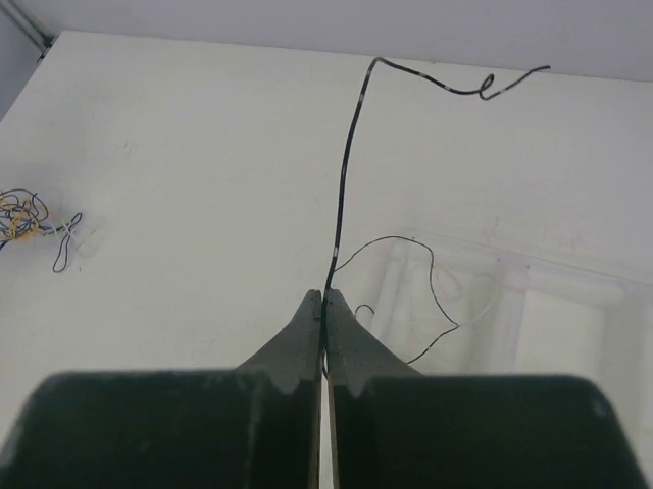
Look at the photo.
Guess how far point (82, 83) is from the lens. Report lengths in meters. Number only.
0.690
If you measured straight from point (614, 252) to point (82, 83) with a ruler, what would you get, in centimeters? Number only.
84.9
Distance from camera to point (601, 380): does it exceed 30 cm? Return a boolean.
True
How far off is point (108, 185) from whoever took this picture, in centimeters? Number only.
59.1
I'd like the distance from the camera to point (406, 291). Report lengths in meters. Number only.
0.462
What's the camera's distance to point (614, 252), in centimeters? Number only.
45.2
